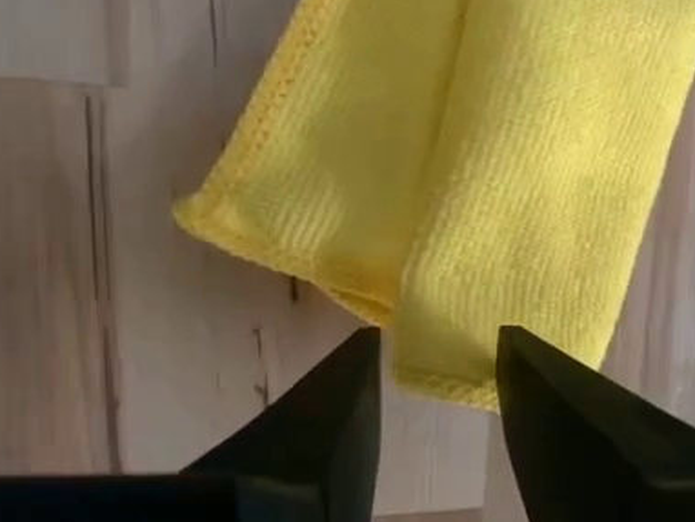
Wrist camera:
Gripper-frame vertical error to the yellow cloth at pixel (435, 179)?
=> The gripper's vertical error to the yellow cloth at pixel (435, 179), expressed in its own frame, is 1.1in up.
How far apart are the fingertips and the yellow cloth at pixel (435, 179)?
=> The fingertips are 1.4in from the yellow cloth at pixel (435, 179).
